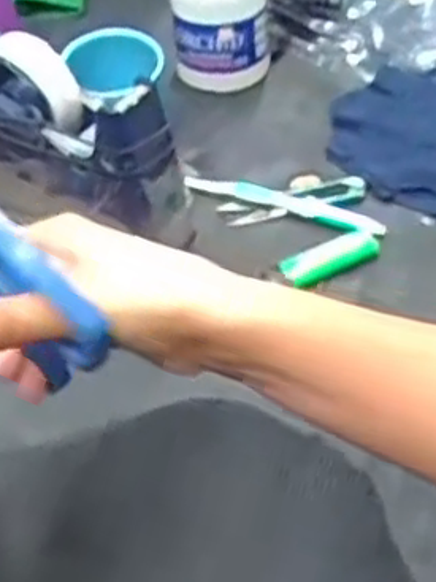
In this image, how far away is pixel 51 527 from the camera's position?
46.1 cm

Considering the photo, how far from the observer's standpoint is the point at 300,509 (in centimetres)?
49.0

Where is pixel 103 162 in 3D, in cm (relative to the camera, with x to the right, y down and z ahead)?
(-7.1, -8.0, 59.1)

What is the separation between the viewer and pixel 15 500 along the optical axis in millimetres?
474

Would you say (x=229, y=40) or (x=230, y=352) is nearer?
(x=230, y=352)

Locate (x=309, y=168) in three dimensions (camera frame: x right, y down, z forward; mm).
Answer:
(68, -91, 702)

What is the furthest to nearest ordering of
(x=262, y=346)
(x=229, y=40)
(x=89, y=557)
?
(x=229, y=40) > (x=89, y=557) > (x=262, y=346)

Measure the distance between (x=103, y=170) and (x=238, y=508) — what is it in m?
0.231

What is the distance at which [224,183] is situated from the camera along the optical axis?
68.4 centimetres

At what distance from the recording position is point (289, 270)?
619mm

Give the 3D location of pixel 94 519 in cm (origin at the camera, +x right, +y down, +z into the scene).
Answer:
(-6.0, 11.1, 46.9)

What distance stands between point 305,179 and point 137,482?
291 millimetres

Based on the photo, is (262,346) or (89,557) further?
(89,557)

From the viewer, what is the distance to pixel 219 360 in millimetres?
388

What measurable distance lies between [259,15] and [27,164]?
248 millimetres

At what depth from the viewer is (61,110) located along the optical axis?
2.045ft

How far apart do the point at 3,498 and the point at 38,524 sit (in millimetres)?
26

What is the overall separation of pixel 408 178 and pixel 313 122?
12.0 centimetres

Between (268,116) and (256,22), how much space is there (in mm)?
76

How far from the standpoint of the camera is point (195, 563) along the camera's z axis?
465 mm

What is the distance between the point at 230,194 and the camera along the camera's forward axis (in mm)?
680

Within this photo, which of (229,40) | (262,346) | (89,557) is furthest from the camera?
(229,40)
